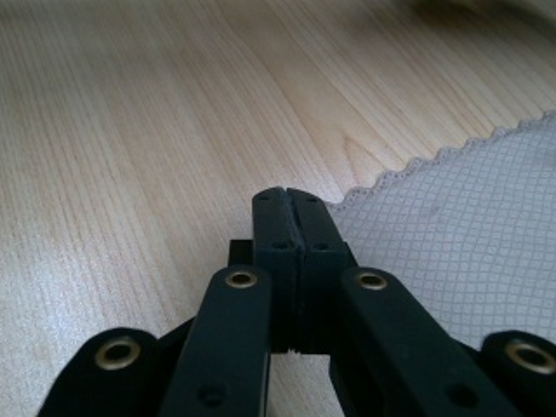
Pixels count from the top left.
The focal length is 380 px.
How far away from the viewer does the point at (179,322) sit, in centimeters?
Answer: roughly 9.9 centimeters
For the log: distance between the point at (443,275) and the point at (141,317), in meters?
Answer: roughly 0.089 meters
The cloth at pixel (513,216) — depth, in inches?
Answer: roughly 5.2 inches
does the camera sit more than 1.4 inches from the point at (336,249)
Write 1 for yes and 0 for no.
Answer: 1
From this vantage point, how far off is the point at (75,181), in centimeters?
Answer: roughly 11.4 centimeters
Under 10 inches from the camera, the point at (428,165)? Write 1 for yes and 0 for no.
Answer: 1
